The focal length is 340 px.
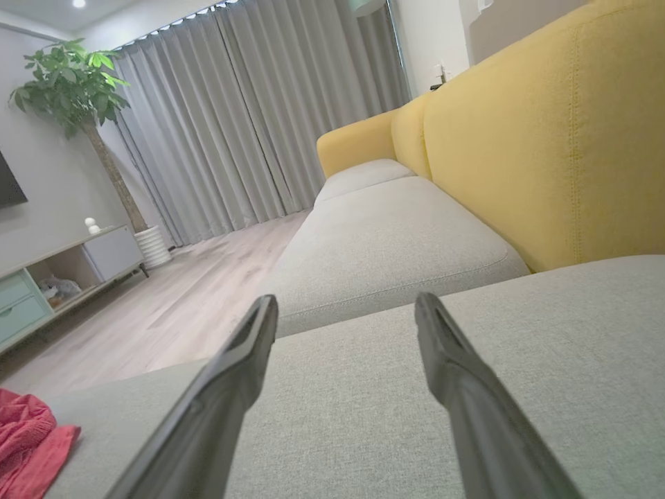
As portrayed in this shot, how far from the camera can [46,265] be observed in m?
2.377

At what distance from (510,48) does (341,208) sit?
665 mm

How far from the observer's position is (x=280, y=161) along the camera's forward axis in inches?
142.27

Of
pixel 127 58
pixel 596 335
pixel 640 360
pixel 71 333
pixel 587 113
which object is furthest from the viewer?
pixel 127 58

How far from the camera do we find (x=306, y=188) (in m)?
3.680

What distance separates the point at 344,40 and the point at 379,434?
3.639 meters

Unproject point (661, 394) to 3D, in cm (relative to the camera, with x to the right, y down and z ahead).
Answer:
(23.0, 10.0, 21.7)

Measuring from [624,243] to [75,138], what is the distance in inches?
149.16

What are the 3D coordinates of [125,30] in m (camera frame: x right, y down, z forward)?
(-1.927, -2.043, 3.322)

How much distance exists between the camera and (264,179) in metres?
3.678

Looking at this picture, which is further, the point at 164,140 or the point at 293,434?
the point at 164,140

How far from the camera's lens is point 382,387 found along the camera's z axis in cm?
30.0

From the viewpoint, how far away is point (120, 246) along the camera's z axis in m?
2.728

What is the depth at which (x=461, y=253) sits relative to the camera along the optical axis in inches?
24.15

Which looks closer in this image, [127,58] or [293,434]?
[293,434]

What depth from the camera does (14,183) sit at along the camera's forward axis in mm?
2315

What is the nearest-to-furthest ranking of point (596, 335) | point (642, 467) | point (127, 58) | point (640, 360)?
1. point (642, 467)
2. point (640, 360)
3. point (596, 335)
4. point (127, 58)

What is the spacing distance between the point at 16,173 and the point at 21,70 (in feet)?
2.977

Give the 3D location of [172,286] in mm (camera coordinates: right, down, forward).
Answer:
(-1133, 265, 2429)

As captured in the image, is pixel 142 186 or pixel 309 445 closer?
pixel 309 445

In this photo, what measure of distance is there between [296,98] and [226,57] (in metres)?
0.735

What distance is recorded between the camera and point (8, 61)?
2.586 metres

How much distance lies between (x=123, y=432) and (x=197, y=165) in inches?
145.02
